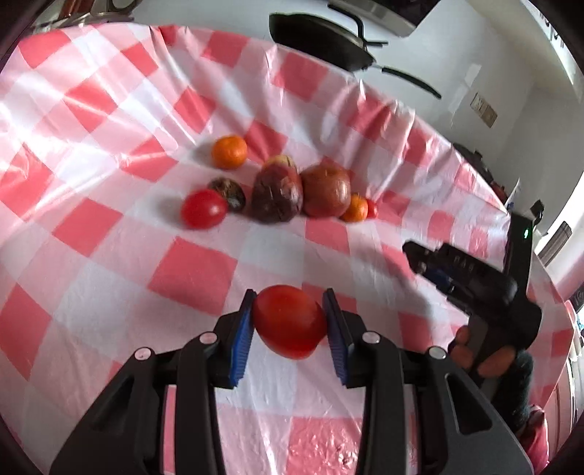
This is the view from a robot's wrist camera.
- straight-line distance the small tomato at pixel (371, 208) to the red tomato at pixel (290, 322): 25.1 centimetres
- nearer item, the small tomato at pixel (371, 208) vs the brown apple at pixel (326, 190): the brown apple
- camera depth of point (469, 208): 31.6 centimetres
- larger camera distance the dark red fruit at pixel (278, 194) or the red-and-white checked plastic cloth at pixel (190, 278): the dark red fruit
